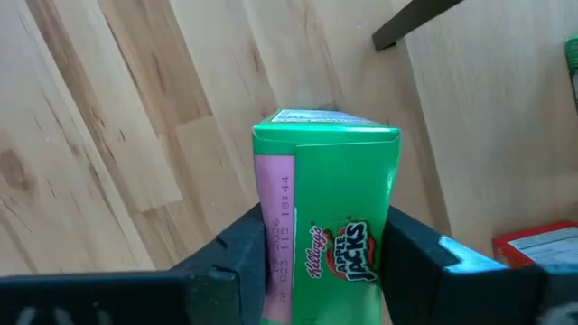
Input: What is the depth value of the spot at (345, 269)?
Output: 84mm
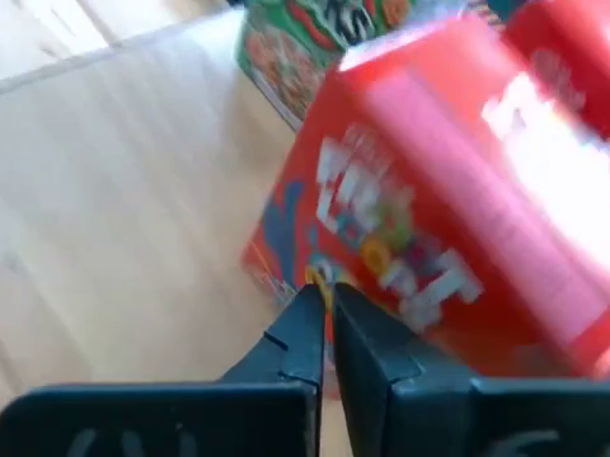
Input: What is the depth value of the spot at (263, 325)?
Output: 176mm
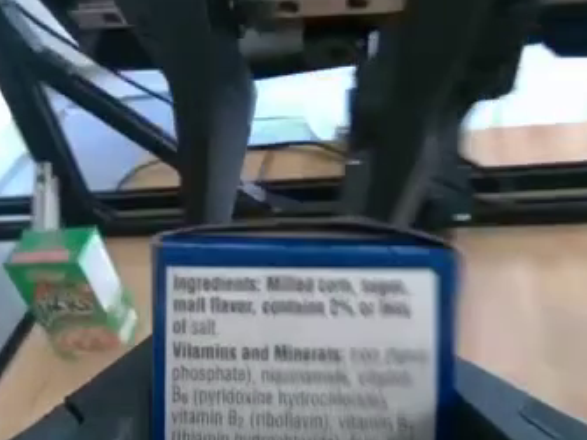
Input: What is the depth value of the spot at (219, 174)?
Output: 165mm
